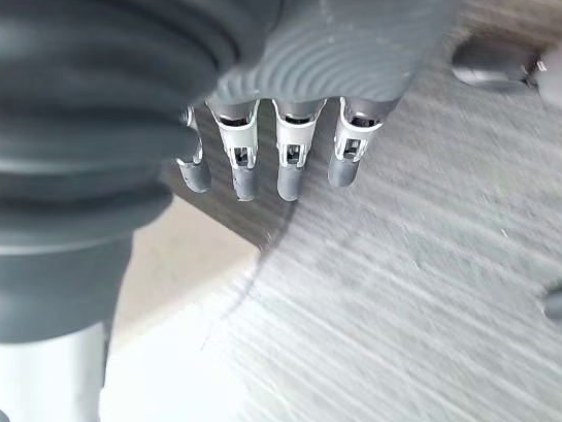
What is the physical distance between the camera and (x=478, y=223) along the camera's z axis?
57.3 cm

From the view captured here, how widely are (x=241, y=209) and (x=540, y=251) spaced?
56.9cm

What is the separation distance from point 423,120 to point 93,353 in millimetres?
606

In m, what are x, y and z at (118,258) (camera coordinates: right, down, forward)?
(-0.032, 0.009, 0.062)

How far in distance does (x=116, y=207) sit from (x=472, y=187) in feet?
2.026

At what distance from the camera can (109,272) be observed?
0.061 m

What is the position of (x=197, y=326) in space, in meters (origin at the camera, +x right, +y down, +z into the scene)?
(-0.262, 0.363, 0.979)

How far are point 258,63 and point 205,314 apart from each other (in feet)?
3.136

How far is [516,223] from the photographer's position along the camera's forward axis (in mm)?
551

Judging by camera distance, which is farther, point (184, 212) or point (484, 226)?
point (184, 212)

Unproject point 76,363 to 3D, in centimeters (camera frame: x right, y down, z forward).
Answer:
(-3.9, 2.9, 5.8)

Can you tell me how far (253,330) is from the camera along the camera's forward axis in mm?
875

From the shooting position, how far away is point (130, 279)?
1.747 ft

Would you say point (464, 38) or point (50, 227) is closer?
point (50, 227)

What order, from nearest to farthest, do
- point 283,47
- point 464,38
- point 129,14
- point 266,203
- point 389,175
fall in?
point 129,14 → point 283,47 → point 464,38 → point 389,175 → point 266,203

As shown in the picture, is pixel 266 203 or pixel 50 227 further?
pixel 266 203

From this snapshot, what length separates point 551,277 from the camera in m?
0.546

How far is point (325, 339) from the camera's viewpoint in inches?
30.43

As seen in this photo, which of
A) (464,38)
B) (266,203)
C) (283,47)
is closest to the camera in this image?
(283,47)

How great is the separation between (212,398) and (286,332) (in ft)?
1.510

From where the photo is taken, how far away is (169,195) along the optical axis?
0.231 feet

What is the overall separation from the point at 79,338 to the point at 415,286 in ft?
2.206

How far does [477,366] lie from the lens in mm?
629
